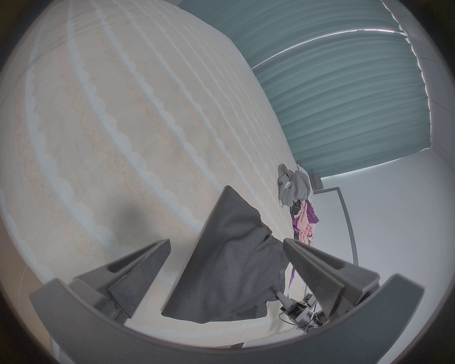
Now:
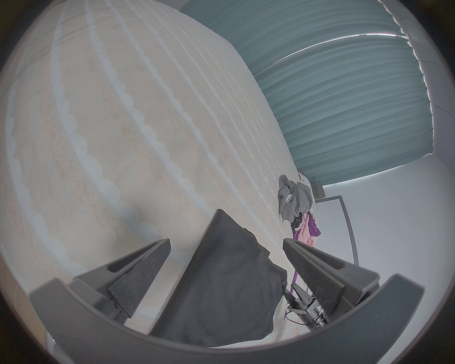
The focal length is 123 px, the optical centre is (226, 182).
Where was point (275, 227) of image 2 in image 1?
[276, 211]
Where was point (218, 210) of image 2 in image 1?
[226, 187]
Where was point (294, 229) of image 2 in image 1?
[293, 216]
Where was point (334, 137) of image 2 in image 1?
[331, 130]
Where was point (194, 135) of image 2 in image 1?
[204, 122]
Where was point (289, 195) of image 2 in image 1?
[288, 182]
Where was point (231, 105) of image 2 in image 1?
[233, 97]
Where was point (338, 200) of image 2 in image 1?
[335, 192]
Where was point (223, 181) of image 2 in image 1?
[230, 163]
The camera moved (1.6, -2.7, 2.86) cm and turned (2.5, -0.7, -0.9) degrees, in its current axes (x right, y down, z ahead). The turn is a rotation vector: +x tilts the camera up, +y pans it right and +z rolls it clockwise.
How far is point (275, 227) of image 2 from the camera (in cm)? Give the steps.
In image 1: (276, 211)
Lens distortion: small
Corrected for the turn = (276, 211) rotated by (-2.5, 0.7, 0.9) degrees = (278, 218)
Disparity in y = 218 − 227 = -9 px, too small to triangulate
Depth by eye ≈ 38.2 cm
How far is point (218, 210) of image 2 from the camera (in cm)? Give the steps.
In image 1: (226, 187)
Lens distortion: small
Corrected for the turn = (226, 187) rotated by (-2.5, 0.7, 0.9) degrees = (227, 192)
Disparity in y = 192 − 210 = -18 px
Pixels from centre = 192 − 182 = 10 px
Depth = (focal length × move down − pixels from centre × move ahead) ÷ disparity = (123 × (-2.7) − 10 × 2.86) ÷ (-18) = (-332.1 − 28.6) ÷ (-18) = -360.7 ÷ (-18) = 20.0 cm
